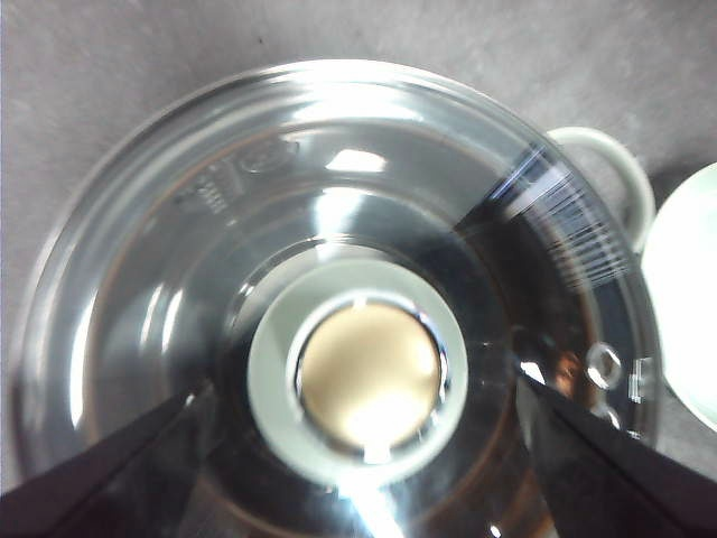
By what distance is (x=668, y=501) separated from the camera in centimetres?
7.4

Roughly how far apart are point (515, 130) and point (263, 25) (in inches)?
8.94

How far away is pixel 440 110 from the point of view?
8.48 inches

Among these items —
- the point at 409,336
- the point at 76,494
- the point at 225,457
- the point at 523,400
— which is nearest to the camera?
the point at 76,494

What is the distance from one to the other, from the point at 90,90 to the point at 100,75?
0.012 m

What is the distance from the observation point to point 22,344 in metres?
0.181

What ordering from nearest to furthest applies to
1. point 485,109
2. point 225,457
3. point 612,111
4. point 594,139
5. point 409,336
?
point 409,336 < point 485,109 < point 594,139 < point 225,457 < point 612,111

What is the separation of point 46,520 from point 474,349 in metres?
0.258

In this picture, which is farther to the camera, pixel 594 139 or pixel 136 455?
pixel 594 139

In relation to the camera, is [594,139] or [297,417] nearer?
[297,417]

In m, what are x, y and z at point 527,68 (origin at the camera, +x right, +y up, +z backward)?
(0.113, 0.147, -0.376)

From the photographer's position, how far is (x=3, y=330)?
0.314 metres

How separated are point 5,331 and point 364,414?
11.19 inches

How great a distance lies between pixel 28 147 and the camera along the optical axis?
0.329 metres

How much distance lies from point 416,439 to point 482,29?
331mm

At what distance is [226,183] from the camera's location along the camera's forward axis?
23.0cm

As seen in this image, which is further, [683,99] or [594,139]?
[683,99]

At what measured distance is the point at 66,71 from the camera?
33.9 cm

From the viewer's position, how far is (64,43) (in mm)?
342

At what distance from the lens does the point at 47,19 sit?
0.343 m

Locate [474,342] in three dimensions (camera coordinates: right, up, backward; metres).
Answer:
(0.060, -0.044, -0.303)

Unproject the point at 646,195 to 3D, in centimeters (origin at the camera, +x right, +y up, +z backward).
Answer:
(12.7, 3.4, -23.7)

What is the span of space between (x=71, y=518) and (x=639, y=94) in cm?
42.8
